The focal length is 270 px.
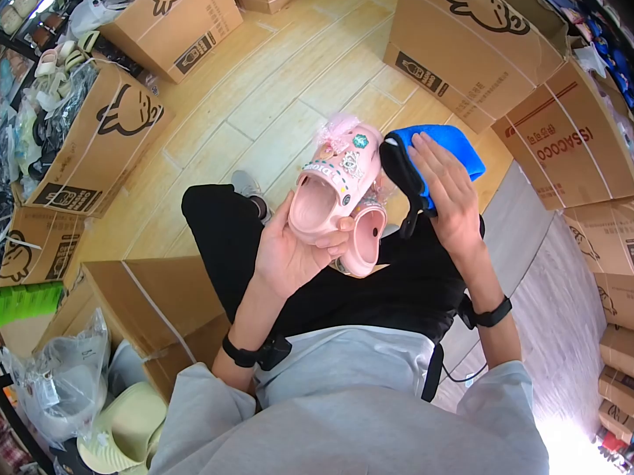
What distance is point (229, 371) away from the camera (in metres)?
0.371

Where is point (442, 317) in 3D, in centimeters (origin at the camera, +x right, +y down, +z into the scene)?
(26.6, 16.2, 49.9)

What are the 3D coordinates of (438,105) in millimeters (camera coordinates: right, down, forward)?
(627, -662, 1144)

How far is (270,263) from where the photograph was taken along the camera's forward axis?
1.107 ft

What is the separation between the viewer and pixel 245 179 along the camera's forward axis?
108.4 cm

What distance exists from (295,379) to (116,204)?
136.3 cm

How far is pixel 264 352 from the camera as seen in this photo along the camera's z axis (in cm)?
39.7

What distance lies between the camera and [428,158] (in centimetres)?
28.7

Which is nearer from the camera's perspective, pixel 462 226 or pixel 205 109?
pixel 462 226

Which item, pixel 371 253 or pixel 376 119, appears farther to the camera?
pixel 376 119

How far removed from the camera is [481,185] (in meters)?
1.159

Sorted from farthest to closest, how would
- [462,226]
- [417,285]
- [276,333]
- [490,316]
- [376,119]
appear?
[376,119] > [417,285] > [276,333] > [490,316] > [462,226]

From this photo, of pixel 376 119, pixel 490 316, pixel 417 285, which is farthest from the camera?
pixel 376 119

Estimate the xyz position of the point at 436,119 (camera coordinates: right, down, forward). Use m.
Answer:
(0.596, -0.573, 1.130)

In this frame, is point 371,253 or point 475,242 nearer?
point 475,242

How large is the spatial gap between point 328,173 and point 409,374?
40.6 cm

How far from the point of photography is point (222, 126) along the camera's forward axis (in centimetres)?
119.0

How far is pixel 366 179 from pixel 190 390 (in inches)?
14.42

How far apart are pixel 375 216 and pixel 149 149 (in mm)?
1311

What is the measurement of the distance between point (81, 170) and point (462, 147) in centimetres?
128.8

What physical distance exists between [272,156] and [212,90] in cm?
54.4

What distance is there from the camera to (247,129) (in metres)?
1.171

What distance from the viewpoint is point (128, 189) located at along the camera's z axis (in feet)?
3.891
